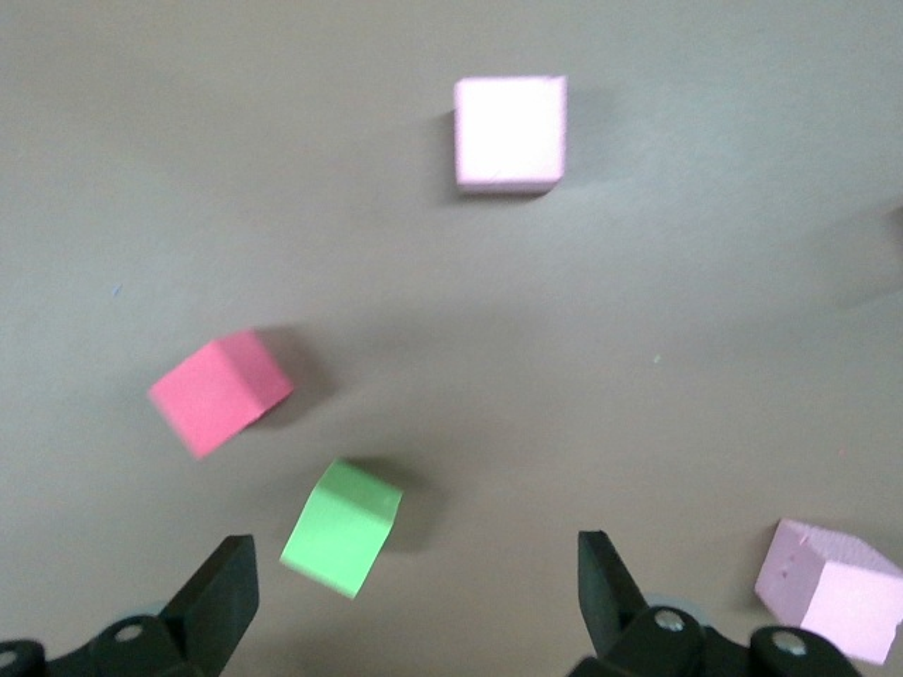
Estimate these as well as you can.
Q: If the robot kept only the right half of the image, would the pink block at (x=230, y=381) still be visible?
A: no
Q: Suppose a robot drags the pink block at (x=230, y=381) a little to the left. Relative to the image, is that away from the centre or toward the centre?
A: away from the centre
